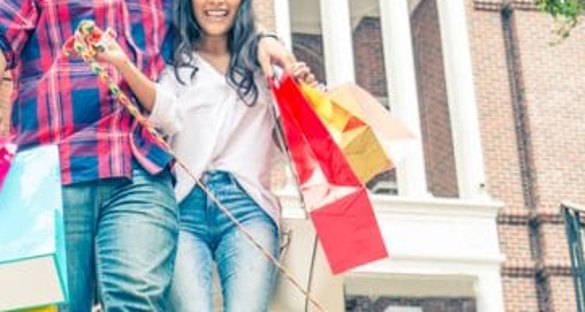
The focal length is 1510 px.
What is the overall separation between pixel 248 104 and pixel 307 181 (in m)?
0.29

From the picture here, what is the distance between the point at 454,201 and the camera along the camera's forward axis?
18.4 meters

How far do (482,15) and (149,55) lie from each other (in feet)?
52.6

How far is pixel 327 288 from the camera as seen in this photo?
172 inches

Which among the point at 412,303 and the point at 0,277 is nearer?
the point at 0,277

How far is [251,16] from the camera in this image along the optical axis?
4499 millimetres

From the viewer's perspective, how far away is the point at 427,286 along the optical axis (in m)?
18.8

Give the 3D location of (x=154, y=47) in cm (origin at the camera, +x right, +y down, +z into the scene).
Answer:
(-40, -31, 435)

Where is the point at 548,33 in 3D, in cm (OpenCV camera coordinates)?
(329, -158, 1992)

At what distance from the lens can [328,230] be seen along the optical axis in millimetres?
4264

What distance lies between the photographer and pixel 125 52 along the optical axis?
4.11m

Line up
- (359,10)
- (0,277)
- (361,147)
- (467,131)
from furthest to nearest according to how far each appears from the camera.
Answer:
(359,10) → (467,131) → (361,147) → (0,277)

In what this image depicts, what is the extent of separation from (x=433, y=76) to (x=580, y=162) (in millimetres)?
2819

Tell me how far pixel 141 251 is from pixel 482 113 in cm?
1569

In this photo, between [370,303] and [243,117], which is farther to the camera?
[370,303]

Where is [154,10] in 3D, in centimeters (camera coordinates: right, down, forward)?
(-40, -42, 438)

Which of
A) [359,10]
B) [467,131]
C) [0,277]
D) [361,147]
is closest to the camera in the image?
[0,277]

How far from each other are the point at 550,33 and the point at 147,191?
53.6ft

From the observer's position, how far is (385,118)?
4501 millimetres

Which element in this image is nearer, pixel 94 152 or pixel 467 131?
pixel 94 152

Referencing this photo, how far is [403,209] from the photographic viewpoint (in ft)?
59.4

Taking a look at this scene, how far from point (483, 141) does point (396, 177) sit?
1.44 m

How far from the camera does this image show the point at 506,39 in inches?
788
